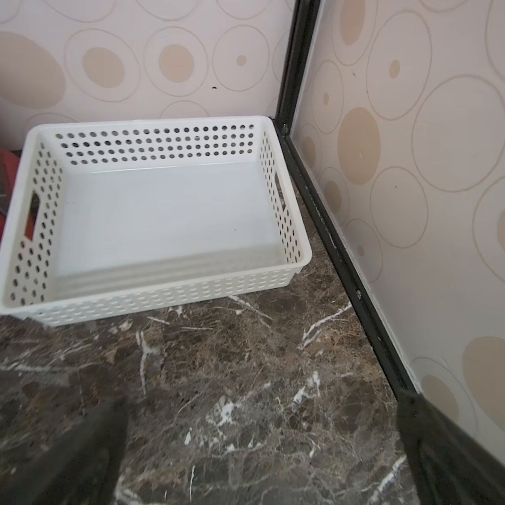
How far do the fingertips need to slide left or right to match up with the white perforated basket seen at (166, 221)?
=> 0.154m left
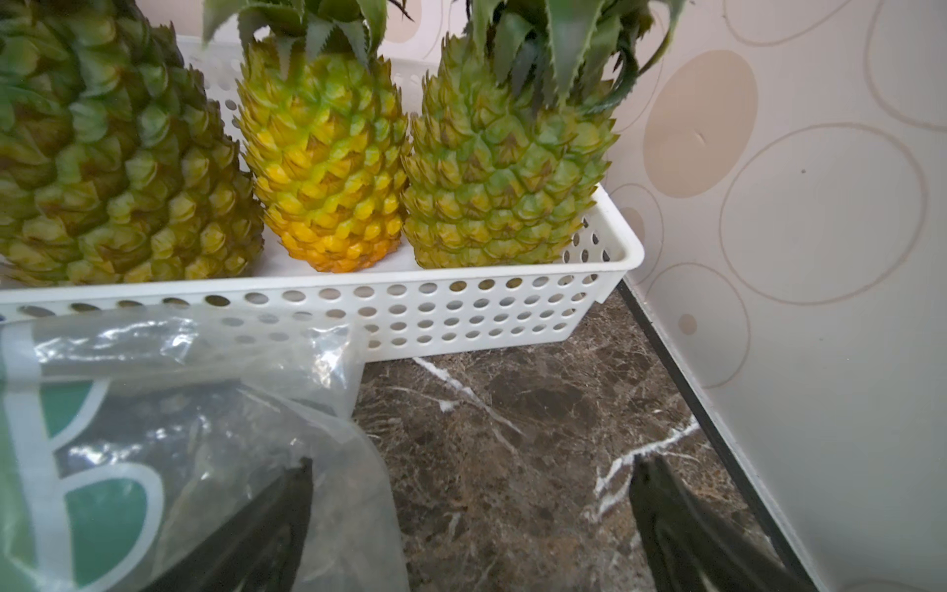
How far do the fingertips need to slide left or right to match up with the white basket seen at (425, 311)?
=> 0.025m left
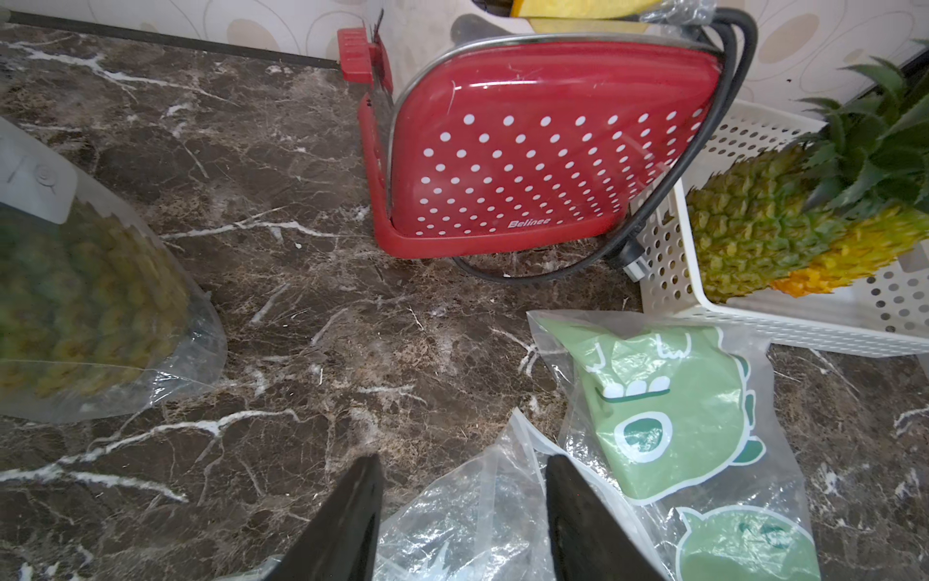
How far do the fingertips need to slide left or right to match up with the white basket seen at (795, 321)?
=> 0.298m right
